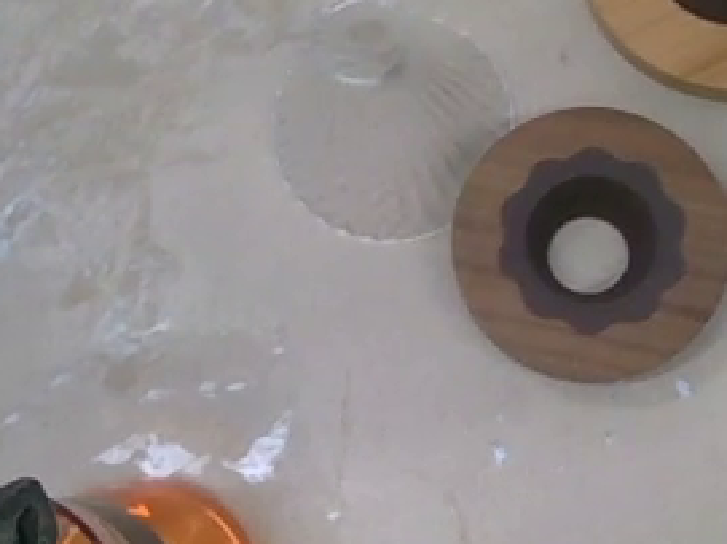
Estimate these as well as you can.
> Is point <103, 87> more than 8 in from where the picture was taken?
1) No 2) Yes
2
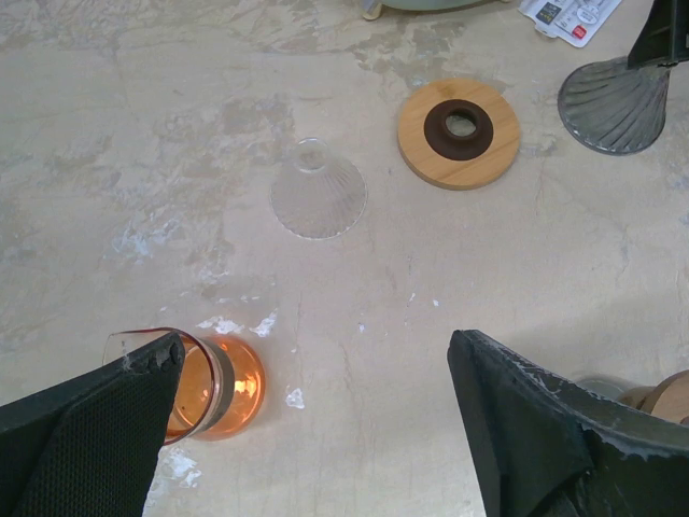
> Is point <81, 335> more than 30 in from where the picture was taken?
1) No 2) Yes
1
